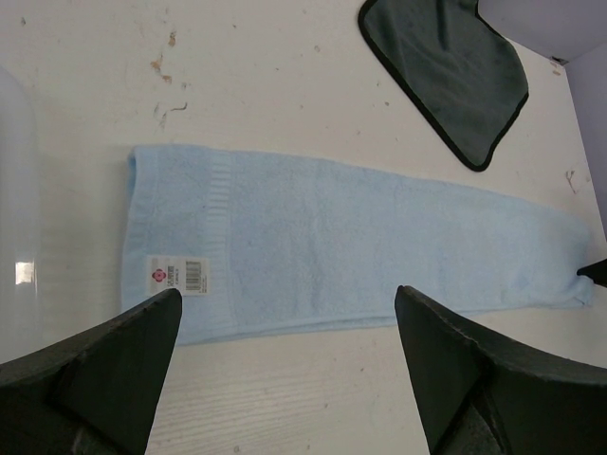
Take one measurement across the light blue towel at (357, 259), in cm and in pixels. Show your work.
Real size: about 17.1 cm
Edge pixels: (354, 327), (362, 168)
Apparent size = sqrt((362 - 354)^2 + (327 - 168)^2) = 159 px
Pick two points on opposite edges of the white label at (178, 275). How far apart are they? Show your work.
Real size: about 4.6 cm
Edge pixels: (147, 275), (209, 275)
Apparent size = 209 - 147 = 62 px
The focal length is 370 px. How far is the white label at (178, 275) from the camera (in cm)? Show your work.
Distance = focal length * real size / apparent size = 370 * 4.6 / 62 = 27.5 cm
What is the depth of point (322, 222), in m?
0.369
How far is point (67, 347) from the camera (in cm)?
8.7
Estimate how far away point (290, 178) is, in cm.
36.1
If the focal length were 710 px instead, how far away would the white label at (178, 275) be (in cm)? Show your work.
Distance = focal length * real size / apparent size = 710 * 4.6 / 62 = 52.7 cm
